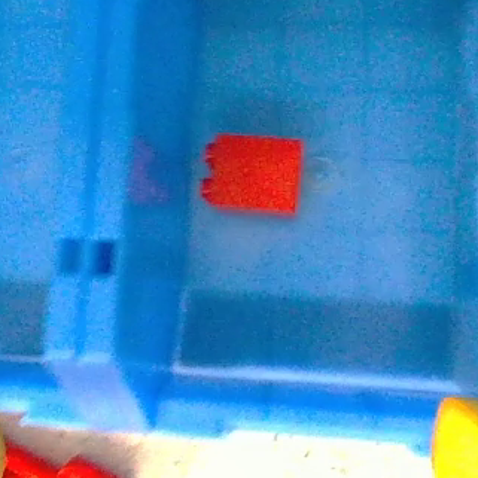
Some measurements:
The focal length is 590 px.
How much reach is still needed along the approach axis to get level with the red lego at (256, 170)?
17 centimeters.
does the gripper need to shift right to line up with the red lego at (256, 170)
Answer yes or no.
Yes.
